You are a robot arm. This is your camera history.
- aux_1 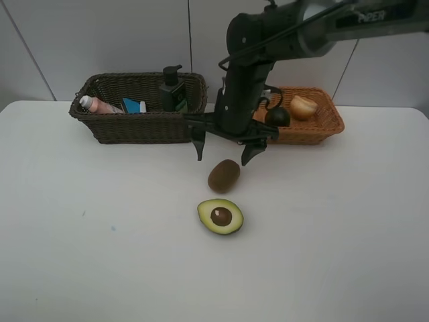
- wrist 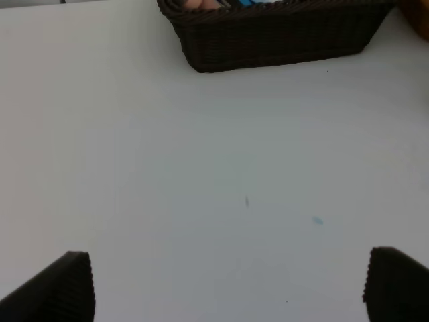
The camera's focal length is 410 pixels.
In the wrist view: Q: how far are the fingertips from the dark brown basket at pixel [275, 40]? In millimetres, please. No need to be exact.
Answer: 355
